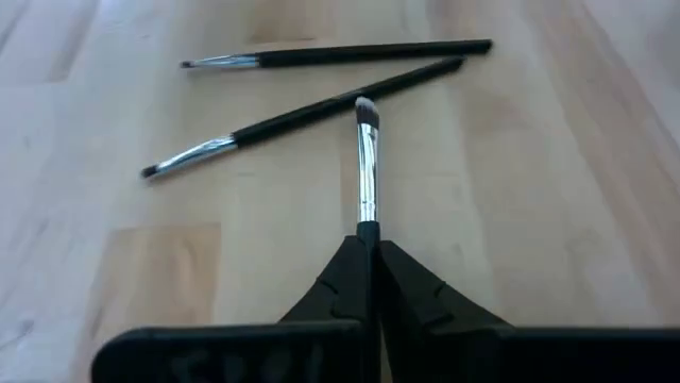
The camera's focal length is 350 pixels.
Tell me how far into the scene the brush at (369, 160) sits, measured from the camera. I need it in cm.

12.0cm

Which is closer to where the photo was taken from, the spot at pixel (385, 329) or the spot at pixel (38, 64)?

The spot at pixel (385, 329)

Is it the case that the spot at pixel (358, 66) lies farther from the camera than the spot at pixel (579, 320)? Reply YES or NO.

YES

What's the camera depth reading for the spot at pixel (564, 237) in cm?

10.6cm

Distance from camera to the spot at pixel (166, 151): does it exceed 7cm? Reply YES or NO.

YES

Can you tell if the spot at pixel (150, 64) is more than 36cm away from the camera? Reply YES or NO.

NO

